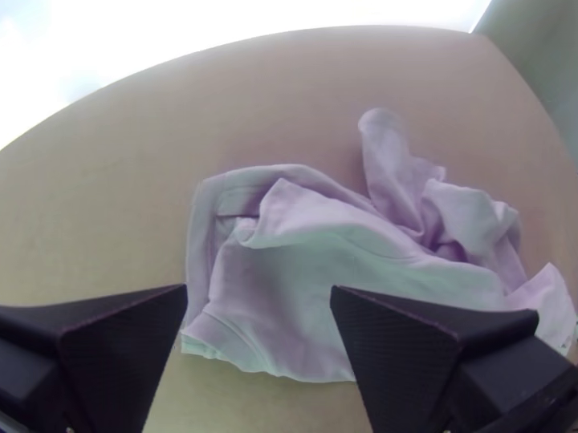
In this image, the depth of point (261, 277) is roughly 19.6 centimetres.
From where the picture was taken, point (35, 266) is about 20.6 centimetres away.
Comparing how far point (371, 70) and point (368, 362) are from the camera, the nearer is point (368, 362).
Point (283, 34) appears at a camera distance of 35.1 centimetres.
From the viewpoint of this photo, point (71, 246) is 22.1 centimetres away.
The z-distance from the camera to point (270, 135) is 28.5 centimetres.
